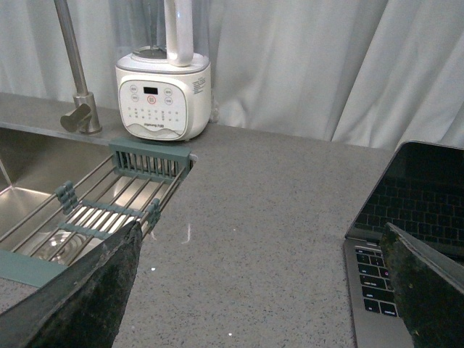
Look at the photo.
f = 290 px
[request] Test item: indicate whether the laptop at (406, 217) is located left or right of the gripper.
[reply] Hmm, right.
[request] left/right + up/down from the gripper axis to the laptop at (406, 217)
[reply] Go 0.228 m to the right and 0.175 m down.
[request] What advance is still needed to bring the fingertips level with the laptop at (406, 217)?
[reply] 0.232 m along the approach axis.
